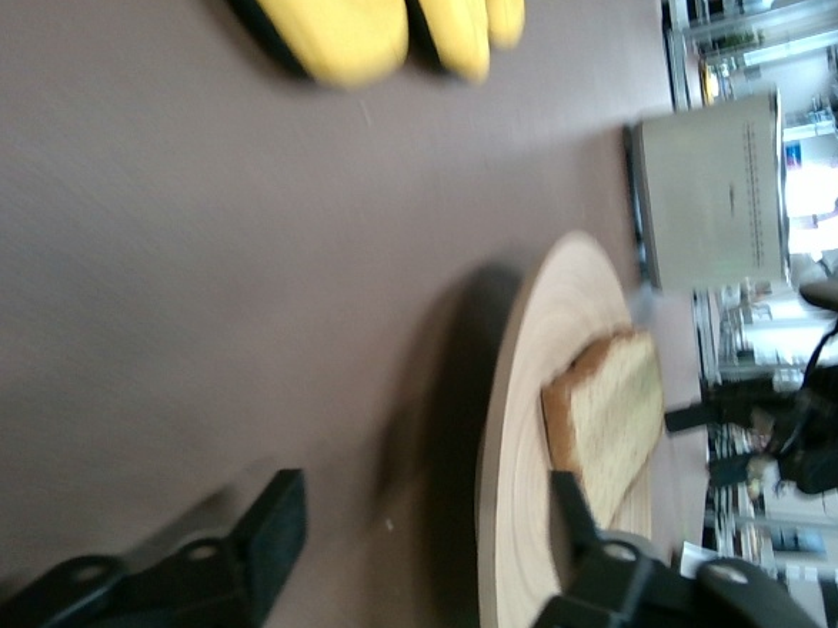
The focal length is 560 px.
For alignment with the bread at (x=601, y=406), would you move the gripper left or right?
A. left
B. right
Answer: B.
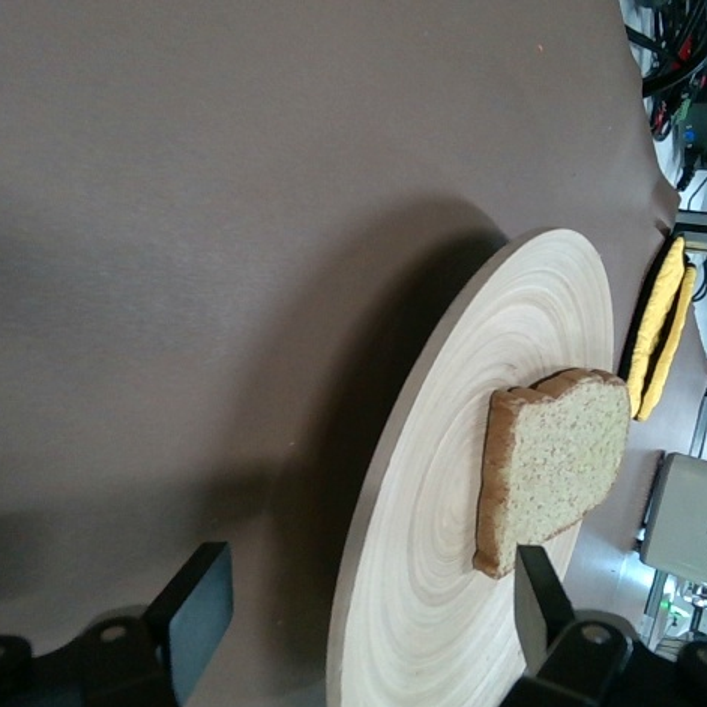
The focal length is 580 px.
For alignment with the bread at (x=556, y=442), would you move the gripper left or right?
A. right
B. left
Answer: A.
